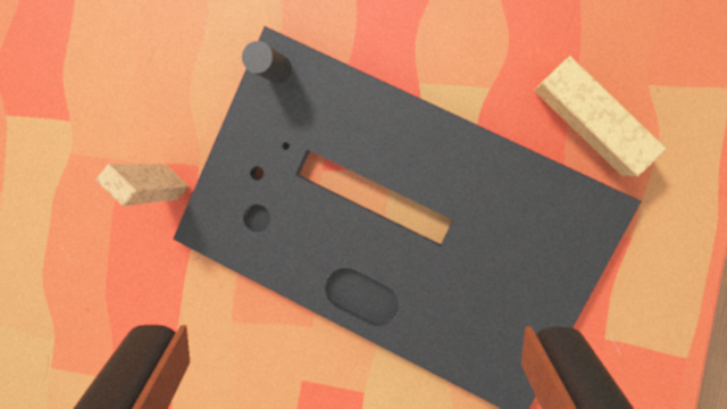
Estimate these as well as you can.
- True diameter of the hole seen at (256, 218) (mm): 15 mm
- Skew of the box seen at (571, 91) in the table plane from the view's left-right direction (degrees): 45 deg
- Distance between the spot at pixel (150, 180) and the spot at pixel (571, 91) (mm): 209 mm
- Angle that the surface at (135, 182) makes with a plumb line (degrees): 1 deg
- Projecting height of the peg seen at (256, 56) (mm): 34 mm
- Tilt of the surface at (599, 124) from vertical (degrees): 90 deg
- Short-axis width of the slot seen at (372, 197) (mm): 15 mm
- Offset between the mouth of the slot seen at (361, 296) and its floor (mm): 6 mm
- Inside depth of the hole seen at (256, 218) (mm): 6 mm
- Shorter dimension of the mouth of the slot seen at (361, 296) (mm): 23 mm
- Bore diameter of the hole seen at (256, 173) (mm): 8 mm
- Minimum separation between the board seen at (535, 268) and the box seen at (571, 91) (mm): 8 mm
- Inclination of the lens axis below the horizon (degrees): 81 deg
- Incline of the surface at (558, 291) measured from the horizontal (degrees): 0 deg
